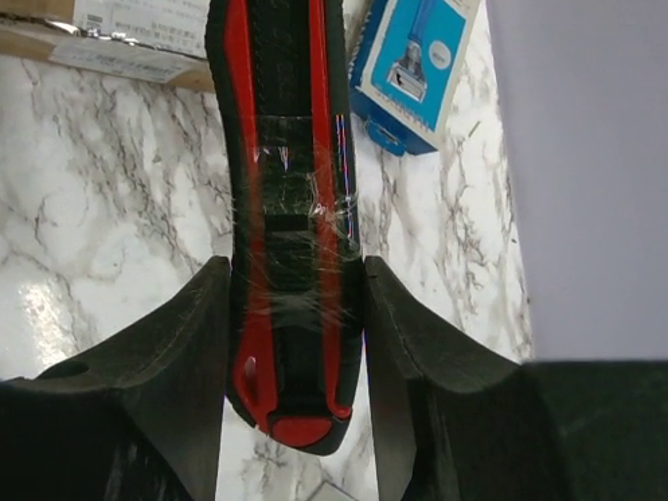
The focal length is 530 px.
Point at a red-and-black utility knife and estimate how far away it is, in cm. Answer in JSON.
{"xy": [284, 75], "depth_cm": 12.2}
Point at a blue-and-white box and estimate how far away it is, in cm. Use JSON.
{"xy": [418, 40], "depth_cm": 50.9}
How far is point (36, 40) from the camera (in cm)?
28.8
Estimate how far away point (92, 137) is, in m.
0.350
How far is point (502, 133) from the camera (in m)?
0.639
